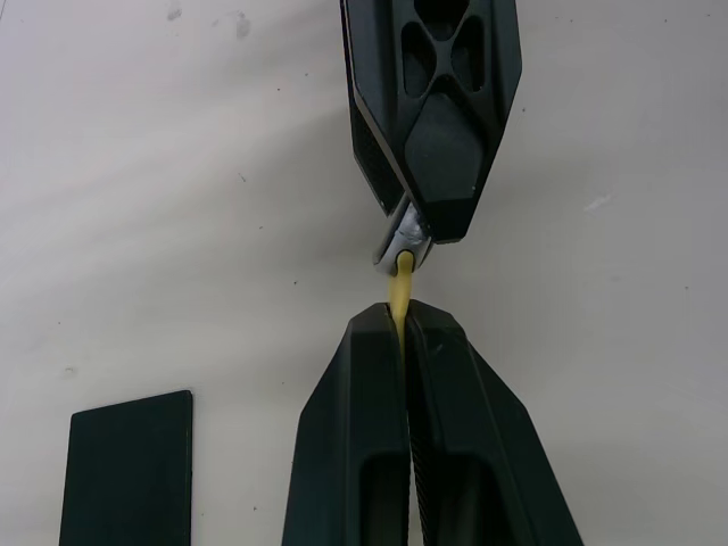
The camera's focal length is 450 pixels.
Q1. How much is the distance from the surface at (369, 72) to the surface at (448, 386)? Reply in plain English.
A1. About 5.4 centimetres apart.

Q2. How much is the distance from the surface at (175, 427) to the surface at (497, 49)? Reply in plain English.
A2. About 17.6 centimetres apart.

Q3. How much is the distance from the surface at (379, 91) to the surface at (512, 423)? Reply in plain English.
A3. About 5.8 centimetres apart.

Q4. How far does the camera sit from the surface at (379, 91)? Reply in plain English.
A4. 7.9 centimetres.

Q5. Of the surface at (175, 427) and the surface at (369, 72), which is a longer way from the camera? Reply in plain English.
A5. The surface at (175, 427), it's more distant.

